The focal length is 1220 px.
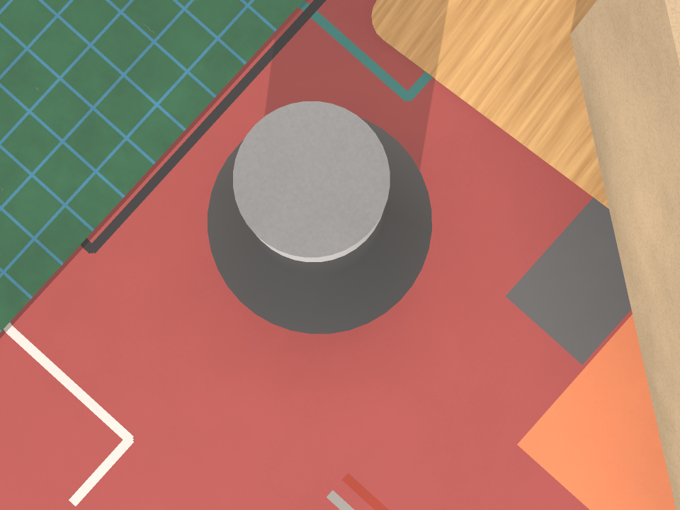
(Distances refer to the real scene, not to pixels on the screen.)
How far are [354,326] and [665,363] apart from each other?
15.4 centimetres

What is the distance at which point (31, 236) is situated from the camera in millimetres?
1330

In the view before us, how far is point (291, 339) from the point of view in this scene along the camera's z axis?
1.511 feet

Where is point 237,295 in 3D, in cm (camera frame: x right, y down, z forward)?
(-2.7, 1.1, 32.2)

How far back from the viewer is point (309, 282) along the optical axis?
11.40 inches

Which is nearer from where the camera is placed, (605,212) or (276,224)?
(276,224)

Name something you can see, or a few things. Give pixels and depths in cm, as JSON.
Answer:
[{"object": "bottle", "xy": [316, 216], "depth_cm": 23.1}]

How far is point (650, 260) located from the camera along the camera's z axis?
41.9 centimetres

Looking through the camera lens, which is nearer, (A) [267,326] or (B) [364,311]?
(B) [364,311]

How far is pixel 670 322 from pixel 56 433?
228mm

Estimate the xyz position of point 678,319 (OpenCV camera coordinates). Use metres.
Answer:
(0.111, 0.021, 0.399)

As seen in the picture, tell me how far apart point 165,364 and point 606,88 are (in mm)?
191

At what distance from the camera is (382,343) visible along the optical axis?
1.510 ft

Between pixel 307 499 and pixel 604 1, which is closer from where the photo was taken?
pixel 604 1

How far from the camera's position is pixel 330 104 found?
23.3 cm

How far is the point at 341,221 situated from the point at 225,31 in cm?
114.5

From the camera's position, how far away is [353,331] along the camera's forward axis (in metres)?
0.461

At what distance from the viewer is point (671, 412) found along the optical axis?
1.419 feet
